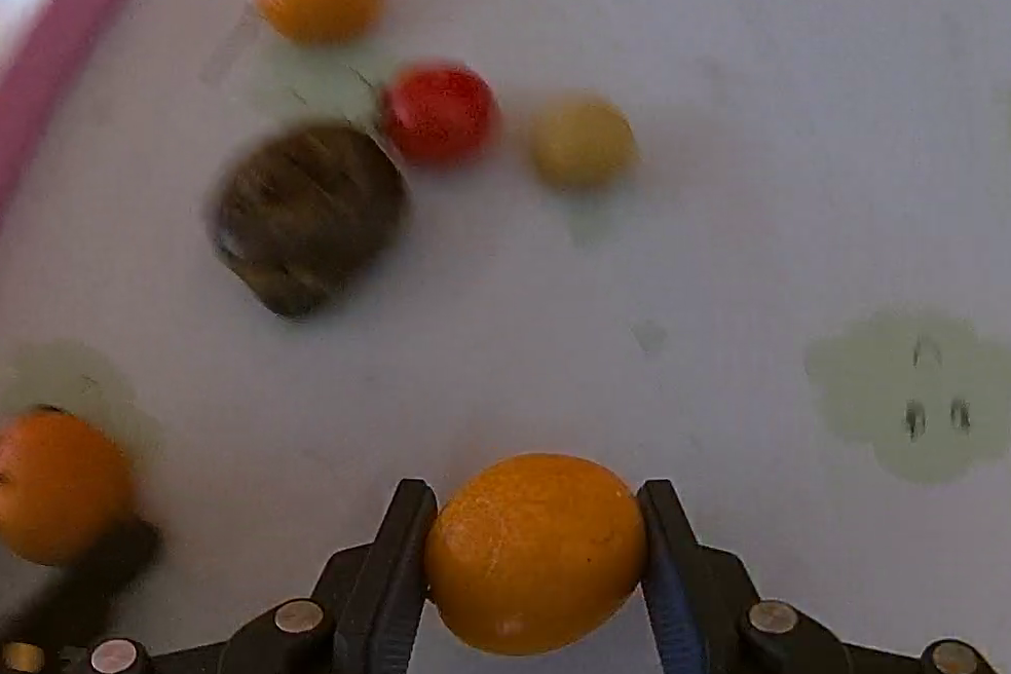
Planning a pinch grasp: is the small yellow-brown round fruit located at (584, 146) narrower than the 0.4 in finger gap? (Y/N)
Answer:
N
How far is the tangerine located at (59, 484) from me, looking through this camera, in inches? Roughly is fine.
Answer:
4 in
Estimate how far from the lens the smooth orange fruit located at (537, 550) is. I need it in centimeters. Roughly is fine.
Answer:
10 cm
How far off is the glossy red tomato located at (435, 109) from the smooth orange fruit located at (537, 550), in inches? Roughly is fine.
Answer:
4 in
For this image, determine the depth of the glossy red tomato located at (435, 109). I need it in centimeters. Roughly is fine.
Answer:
14 cm
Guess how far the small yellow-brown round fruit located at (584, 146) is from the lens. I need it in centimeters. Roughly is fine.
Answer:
14 cm
